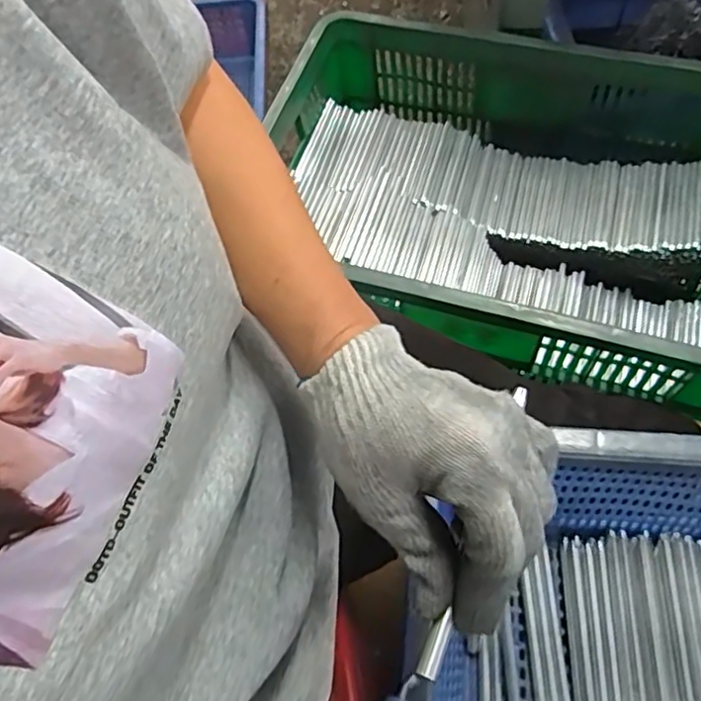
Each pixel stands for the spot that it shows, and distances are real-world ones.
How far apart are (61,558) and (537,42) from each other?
2.736ft

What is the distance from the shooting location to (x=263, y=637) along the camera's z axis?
0.934ft

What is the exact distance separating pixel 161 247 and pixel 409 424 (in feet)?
0.40

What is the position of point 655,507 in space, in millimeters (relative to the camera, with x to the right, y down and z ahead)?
(233, 120, 460)

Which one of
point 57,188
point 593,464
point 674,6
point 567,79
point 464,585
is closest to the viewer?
point 57,188

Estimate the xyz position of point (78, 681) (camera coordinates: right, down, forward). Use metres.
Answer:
(-0.075, 0.091, 0.182)

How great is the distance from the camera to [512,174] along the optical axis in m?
0.87

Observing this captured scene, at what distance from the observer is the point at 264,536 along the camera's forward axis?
0.30m

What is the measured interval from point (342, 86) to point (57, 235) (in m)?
0.85

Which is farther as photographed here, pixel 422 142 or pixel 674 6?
pixel 674 6

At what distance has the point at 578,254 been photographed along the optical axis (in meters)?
0.80

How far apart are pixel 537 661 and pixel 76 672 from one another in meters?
0.39

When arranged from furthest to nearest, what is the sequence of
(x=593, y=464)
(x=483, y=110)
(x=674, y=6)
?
1. (x=674, y=6)
2. (x=483, y=110)
3. (x=593, y=464)

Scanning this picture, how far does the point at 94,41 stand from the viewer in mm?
207

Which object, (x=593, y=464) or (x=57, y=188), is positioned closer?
(x=57, y=188)

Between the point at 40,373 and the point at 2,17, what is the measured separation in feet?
0.31

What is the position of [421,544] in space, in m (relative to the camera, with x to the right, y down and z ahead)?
(0.032, 0.084, 0.270)

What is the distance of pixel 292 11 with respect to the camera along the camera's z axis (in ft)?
4.28

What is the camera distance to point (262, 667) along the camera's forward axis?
0.28 metres

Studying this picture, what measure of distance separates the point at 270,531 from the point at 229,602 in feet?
0.11

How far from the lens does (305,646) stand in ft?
1.13

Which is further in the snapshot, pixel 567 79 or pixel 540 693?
pixel 567 79

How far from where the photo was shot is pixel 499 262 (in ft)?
2.74
